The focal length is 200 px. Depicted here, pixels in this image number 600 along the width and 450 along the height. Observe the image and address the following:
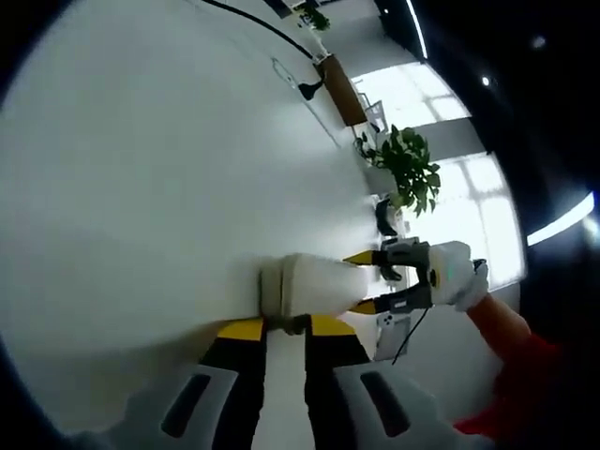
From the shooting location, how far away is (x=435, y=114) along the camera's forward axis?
2.268m

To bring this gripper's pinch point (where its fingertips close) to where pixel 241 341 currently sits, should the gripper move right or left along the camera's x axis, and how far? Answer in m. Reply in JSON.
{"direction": "left", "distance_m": 0.021}

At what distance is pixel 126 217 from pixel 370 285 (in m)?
0.539

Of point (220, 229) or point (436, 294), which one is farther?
point (436, 294)

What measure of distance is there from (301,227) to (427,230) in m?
2.523

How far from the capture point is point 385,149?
2.256ft

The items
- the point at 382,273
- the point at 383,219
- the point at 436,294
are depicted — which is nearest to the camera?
the point at 436,294

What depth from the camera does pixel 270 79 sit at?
0.700 ft

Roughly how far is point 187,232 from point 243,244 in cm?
4.3

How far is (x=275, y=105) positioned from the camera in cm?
20.9

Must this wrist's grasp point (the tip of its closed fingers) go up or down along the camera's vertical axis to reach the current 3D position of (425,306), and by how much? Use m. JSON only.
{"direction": "down", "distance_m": 0.060}

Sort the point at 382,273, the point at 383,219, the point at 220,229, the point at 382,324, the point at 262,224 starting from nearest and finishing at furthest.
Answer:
the point at 220,229
the point at 262,224
the point at 382,324
the point at 382,273
the point at 383,219

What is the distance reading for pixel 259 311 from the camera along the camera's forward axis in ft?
0.425

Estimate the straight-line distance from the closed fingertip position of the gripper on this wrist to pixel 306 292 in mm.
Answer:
14

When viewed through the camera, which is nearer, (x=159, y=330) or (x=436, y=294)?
(x=159, y=330)

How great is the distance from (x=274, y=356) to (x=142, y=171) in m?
0.154

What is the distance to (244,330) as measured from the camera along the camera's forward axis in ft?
0.295

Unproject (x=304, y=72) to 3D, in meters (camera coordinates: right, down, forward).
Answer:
(0.029, -0.380, 0.380)

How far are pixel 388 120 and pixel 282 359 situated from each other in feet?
11.875

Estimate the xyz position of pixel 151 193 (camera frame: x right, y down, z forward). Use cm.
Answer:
(-7.0, -1.6, 7.9)

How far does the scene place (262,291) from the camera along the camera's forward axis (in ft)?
0.440

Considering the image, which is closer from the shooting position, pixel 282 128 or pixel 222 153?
pixel 222 153

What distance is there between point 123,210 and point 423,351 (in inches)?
94.32

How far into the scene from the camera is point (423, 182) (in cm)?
72.8

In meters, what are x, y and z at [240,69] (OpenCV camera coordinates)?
(-0.056, -0.169, 0.158)

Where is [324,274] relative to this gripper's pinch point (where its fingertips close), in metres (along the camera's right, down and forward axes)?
(0.029, -0.012, 0.032)

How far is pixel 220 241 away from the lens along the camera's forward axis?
114 millimetres
